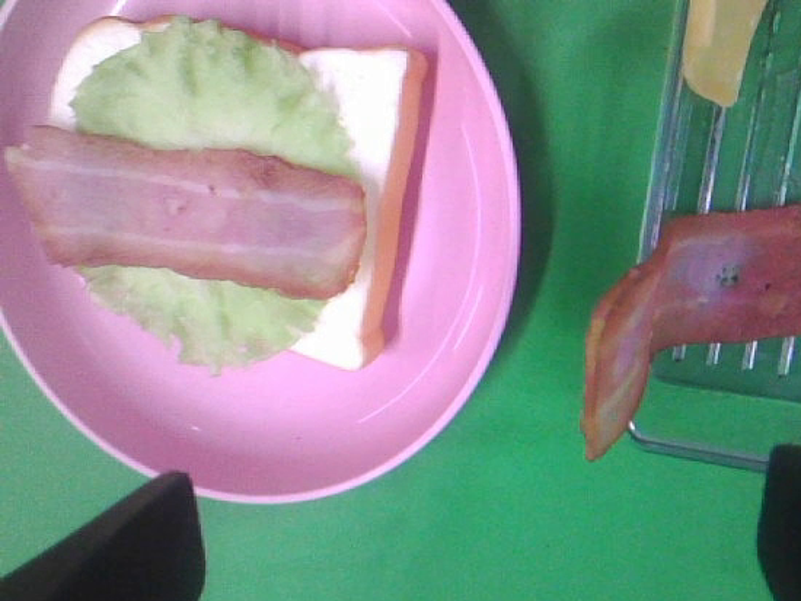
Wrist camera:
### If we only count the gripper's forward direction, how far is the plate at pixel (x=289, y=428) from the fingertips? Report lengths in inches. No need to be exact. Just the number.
6

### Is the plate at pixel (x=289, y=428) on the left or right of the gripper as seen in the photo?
left

